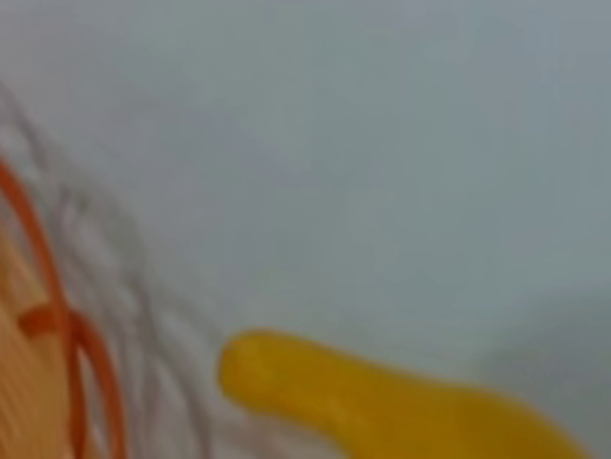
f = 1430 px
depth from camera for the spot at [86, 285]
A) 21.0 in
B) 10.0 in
B
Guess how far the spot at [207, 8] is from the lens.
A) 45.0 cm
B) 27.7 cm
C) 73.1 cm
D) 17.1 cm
B
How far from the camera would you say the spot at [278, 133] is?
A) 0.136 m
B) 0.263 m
B
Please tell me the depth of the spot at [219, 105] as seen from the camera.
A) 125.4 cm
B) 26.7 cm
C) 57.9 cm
B
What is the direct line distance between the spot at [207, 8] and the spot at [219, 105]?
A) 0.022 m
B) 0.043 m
A
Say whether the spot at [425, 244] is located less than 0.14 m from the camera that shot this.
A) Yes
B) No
B
